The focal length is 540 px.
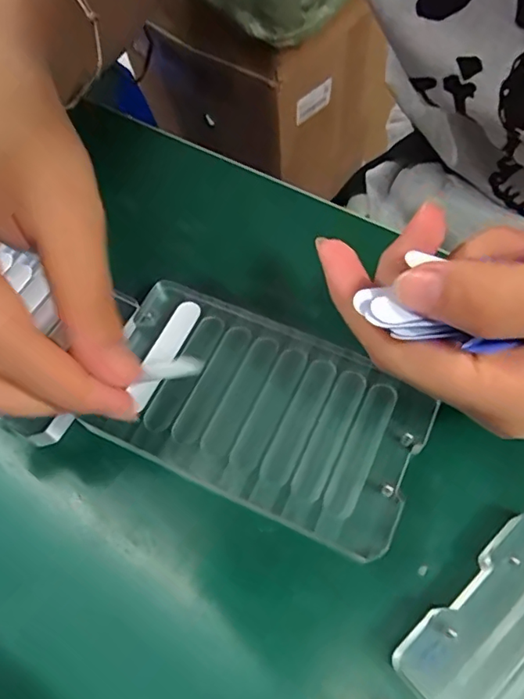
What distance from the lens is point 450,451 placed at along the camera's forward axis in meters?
0.198

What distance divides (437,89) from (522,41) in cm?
4.3

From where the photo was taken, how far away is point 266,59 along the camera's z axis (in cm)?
70.8

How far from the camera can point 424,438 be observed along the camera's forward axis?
0.199 metres

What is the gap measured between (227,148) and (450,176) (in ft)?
2.022

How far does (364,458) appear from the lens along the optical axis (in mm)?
191

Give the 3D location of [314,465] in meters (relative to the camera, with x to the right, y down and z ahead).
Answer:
(0.018, 0.041, 0.190)

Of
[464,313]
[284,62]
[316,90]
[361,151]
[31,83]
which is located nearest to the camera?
[464,313]

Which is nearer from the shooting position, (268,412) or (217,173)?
(268,412)

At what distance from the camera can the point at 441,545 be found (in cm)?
18.7

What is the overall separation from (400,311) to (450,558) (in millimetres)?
93

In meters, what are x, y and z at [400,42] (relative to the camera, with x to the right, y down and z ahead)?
(0.063, -0.141, 0.247)

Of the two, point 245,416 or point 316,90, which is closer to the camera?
point 245,416

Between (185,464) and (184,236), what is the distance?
11.2 cm

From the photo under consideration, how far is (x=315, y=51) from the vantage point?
0.745 metres

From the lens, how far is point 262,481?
18.8 centimetres

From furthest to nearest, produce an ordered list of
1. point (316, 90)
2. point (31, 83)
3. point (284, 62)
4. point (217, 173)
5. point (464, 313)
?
1. point (316, 90)
2. point (284, 62)
3. point (217, 173)
4. point (31, 83)
5. point (464, 313)

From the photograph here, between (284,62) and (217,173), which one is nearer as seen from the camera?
(217,173)

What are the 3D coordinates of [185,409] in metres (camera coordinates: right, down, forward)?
(-0.028, 0.022, 0.201)

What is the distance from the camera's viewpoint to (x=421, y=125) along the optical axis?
330 millimetres

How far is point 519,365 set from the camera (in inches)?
5.56

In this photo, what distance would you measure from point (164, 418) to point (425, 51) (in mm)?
200

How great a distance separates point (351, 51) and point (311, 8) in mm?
165
